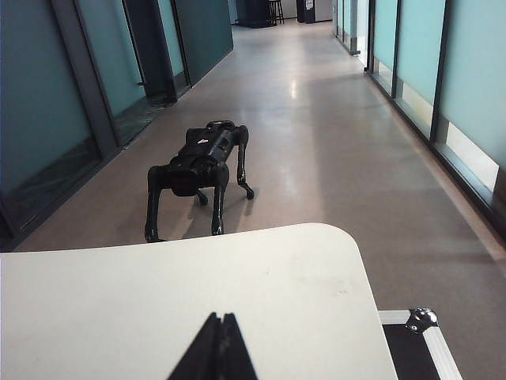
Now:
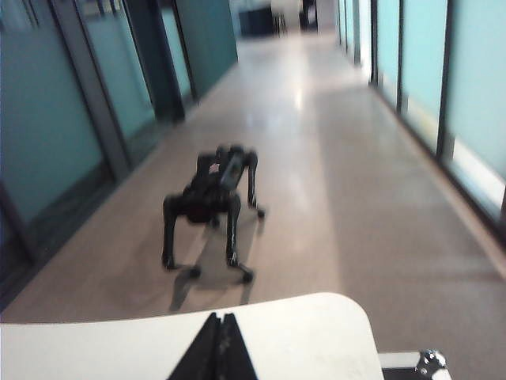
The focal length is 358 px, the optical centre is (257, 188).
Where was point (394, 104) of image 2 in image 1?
[388, 92]
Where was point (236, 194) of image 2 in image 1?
[224, 166]
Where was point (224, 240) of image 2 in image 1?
[210, 215]
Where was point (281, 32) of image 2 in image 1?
[278, 20]
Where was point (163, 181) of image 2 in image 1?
[151, 160]
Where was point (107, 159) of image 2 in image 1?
[95, 134]
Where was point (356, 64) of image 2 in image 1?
[352, 53]
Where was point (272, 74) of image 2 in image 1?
[267, 62]
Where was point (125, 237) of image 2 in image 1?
[109, 213]
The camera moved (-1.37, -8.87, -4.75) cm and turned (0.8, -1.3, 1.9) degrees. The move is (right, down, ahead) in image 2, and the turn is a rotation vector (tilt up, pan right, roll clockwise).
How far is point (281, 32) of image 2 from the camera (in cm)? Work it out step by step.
Match in image 1: (278, 20)
Lens distortion: small
Without the rotation = (278, 20) rotated by (-0.8, 1.3, -1.9) degrees = (281, 25)
Disparity in y = 25 - 32 = -7 px, too small to triangulate
Depth by eye ≈ 756.8 cm
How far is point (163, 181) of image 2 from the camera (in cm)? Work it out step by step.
Match in image 1: (151, 160)
Lens distortion: small
Without the rotation = (151, 160) rotated by (-0.8, 1.3, -1.9) degrees = (159, 169)
Disparity in y = 169 - 181 = -12 px
Pixels from centre = 169 - 188 = -19 px
Depth = (focal length * move down - pixels from centre * move ahead) / disparity = (358 * (-8.87) - (-19) * (-4.75)) / (-12) = (-3175.46 - 90.25) / (-12) = -3265.71 / (-12) = 272.1 cm
